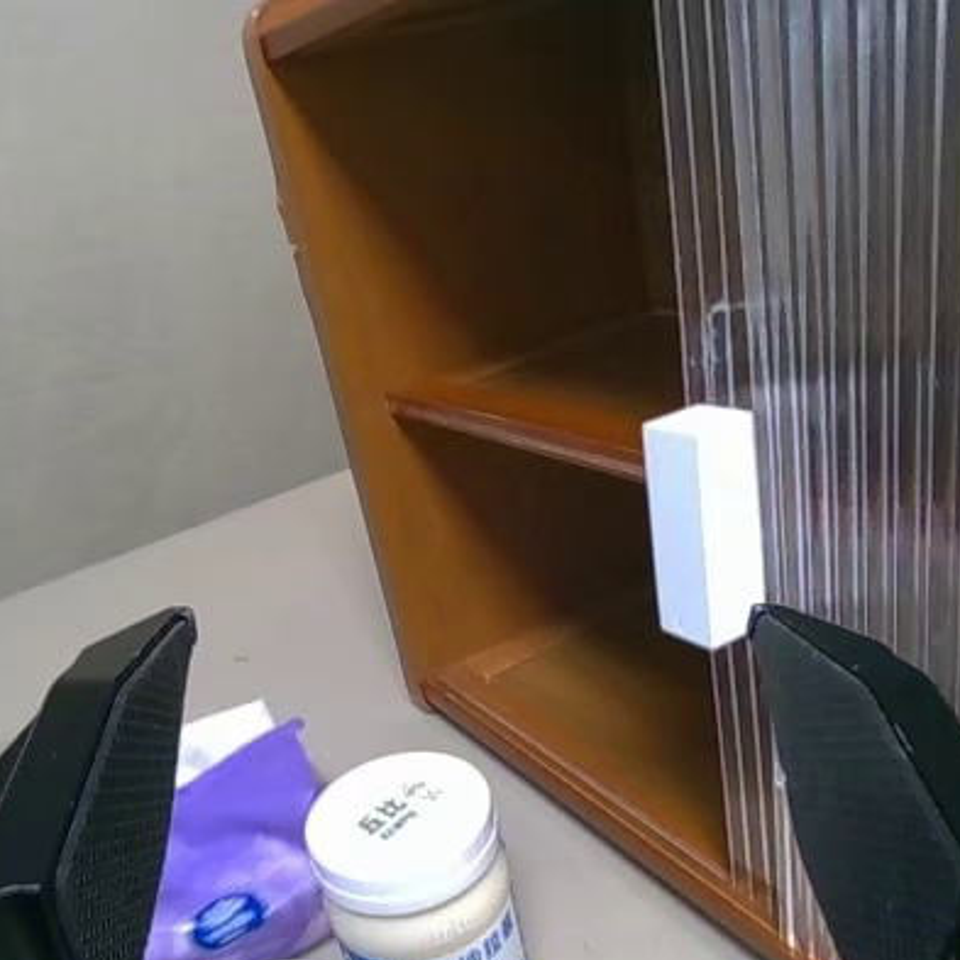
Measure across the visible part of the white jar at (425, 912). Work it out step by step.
Actual size ≈ 4.8 cm
Edge pixels: (335, 934), (509, 893)
Apparent size = √((509 − 335)² + (934 − 893)²) = 179 px
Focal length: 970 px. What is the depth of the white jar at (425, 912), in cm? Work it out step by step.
Depth = focal length × actual size ÷ apparent size = 970 × 4.8 ÷ 179 = 26.0 cm
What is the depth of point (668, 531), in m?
0.23
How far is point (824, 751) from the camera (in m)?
0.09
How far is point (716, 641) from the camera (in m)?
0.23
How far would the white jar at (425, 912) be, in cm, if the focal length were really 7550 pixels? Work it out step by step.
Depth = focal length × actual size ÷ apparent size = 7550 × 4.8 ÷ 179 = 202.5 cm
